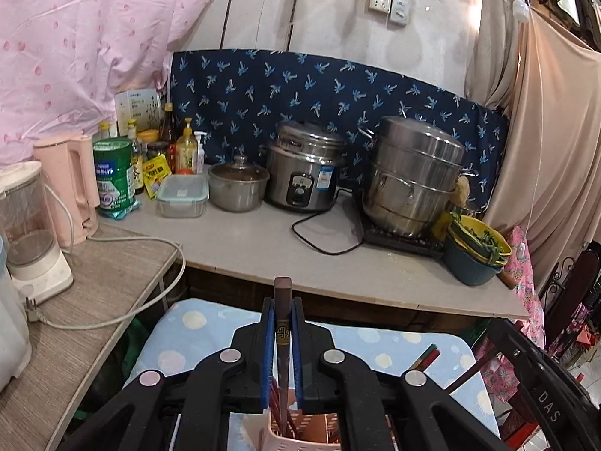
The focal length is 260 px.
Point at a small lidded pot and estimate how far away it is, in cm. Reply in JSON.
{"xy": [237, 185], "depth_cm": 74.0}
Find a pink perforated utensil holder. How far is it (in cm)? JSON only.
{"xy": [299, 445], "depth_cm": 19.7}
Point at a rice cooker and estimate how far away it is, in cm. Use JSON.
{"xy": [303, 171], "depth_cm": 75.5}
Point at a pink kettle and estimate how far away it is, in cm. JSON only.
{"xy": [68, 189], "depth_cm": 41.4}
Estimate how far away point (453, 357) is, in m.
0.450
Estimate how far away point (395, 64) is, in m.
0.866
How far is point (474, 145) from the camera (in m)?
0.829
